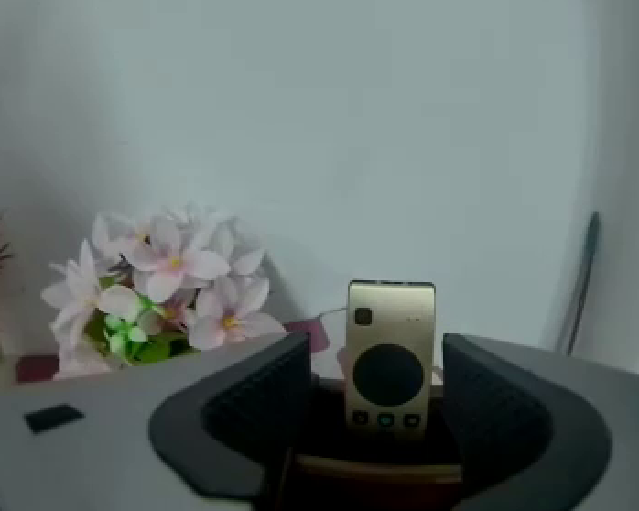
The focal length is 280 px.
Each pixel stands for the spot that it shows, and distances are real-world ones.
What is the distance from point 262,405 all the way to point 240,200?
0.263 m

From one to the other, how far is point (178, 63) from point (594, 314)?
1104 mm

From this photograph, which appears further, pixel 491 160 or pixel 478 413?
pixel 491 160

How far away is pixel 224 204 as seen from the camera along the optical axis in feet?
1.001

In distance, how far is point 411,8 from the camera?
255mm

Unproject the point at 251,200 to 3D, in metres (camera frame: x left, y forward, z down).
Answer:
(0.078, 0.312, -0.061)

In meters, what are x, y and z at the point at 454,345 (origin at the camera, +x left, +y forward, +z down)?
(-0.044, 0.086, 0.032)

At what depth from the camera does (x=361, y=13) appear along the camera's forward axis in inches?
9.77

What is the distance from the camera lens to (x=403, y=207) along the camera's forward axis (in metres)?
0.372

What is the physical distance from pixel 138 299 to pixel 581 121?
33.03 inches

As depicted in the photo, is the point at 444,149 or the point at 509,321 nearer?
the point at 444,149

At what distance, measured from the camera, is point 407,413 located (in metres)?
0.106

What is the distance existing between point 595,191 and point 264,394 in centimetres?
92.7

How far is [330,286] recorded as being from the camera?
1.273 feet

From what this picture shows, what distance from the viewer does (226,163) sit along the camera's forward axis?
28.7 centimetres

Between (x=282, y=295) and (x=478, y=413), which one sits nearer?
(x=478, y=413)

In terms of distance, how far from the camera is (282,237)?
13.47 inches

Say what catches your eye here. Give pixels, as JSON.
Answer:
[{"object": "dark brown wooden holder box", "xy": [372, 473]}]
